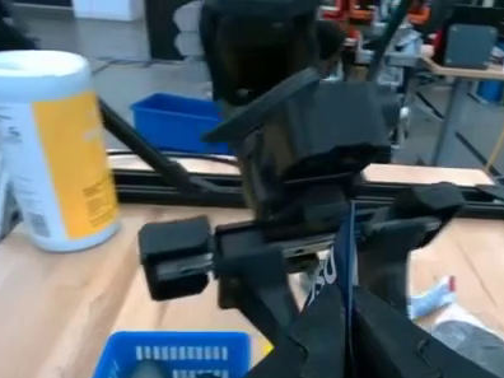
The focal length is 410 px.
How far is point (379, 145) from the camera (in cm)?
18.5
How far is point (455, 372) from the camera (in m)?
0.062
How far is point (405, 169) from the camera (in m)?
0.749
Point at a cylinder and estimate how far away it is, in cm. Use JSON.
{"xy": [35, 83], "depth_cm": 39.4}
